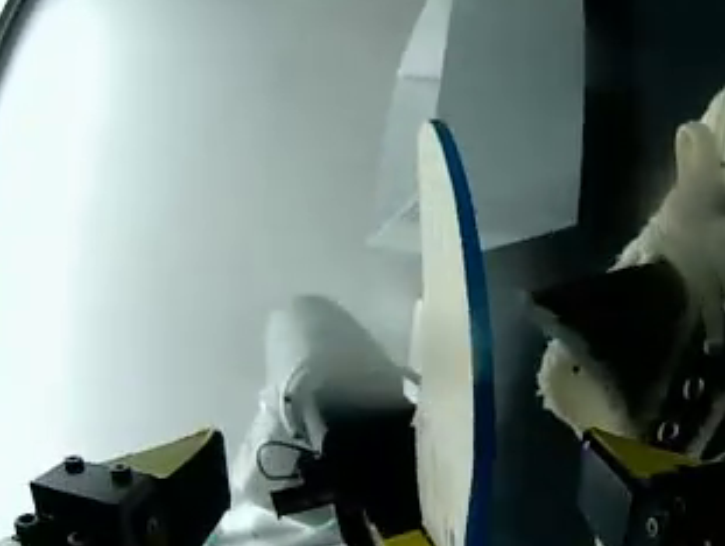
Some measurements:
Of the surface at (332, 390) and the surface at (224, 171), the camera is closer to the surface at (332, 390).
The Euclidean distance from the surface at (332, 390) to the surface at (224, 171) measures 141.8cm.
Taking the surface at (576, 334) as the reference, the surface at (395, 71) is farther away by 151.3cm.
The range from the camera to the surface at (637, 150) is 31.8cm.
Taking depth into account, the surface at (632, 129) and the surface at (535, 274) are 18.7cm apart.
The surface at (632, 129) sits 32.7cm from the camera.
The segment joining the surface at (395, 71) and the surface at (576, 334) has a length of 168.6cm.
